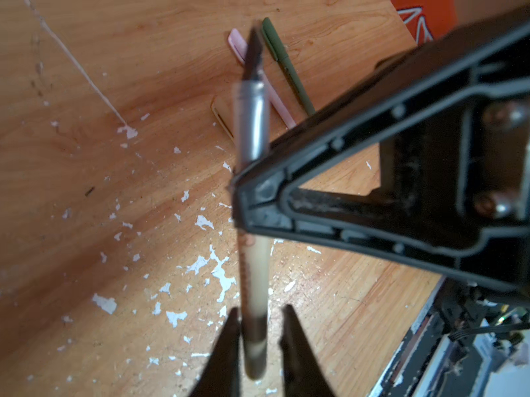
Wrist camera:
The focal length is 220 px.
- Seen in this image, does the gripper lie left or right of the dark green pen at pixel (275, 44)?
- Left.
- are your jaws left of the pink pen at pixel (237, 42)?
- No.
